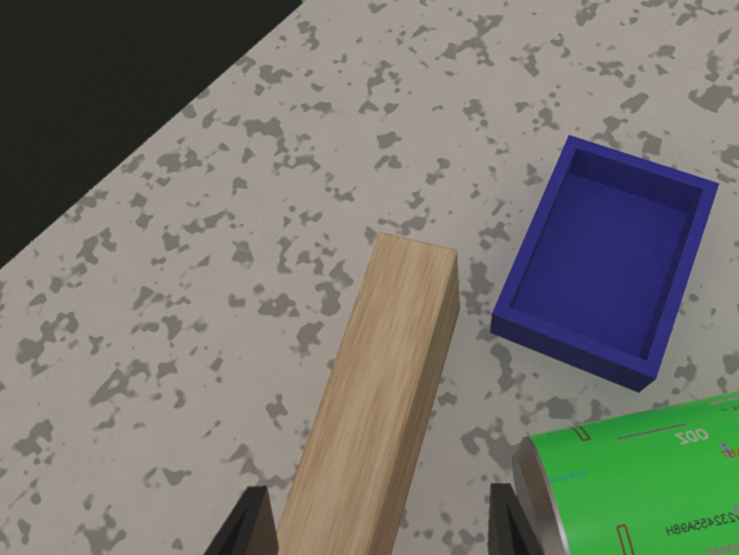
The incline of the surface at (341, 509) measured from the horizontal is 0 degrees.
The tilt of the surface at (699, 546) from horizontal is 12 degrees.
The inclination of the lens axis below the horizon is 66 degrees.
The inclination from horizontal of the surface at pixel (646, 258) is 0 degrees.
